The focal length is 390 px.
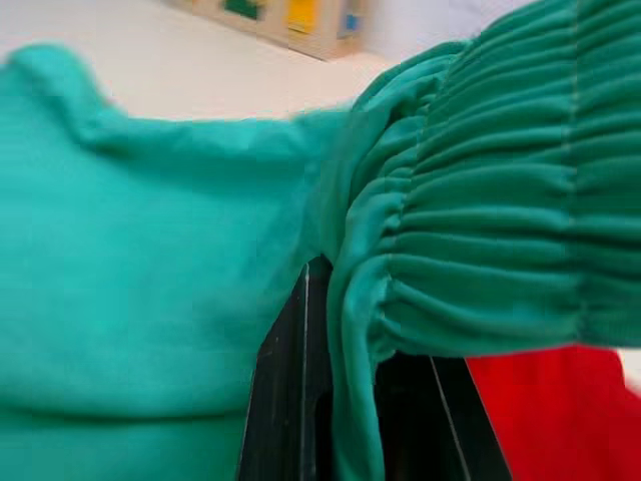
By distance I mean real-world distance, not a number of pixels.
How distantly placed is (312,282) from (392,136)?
3.3 cm

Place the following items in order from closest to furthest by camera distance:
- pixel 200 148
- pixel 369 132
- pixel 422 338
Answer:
pixel 422 338, pixel 369 132, pixel 200 148

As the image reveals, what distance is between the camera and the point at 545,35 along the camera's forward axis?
0.064 m

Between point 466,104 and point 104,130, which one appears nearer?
point 466,104

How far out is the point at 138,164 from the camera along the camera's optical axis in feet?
0.664

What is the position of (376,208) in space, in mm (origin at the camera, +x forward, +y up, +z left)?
(68, 5, -10)

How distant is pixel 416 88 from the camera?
0.261ft

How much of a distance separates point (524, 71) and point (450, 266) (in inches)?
1.38

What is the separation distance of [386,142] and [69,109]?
211 mm

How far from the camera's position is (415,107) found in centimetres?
8.0

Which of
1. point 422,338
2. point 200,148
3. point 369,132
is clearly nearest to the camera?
point 422,338

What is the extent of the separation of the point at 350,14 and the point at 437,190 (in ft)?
1.838

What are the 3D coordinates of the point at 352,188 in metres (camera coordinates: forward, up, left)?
(0.085, 0.010, -0.007)

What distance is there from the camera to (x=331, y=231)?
0.292 ft

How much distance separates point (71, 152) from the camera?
20.4 centimetres

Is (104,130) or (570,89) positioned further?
(104,130)

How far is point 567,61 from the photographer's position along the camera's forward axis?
0.061 metres

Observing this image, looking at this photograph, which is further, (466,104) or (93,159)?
(93,159)

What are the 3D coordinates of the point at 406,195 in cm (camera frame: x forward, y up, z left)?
(6.8, 0.7, -1.5)

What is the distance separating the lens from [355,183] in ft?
0.276

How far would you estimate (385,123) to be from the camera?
82 mm
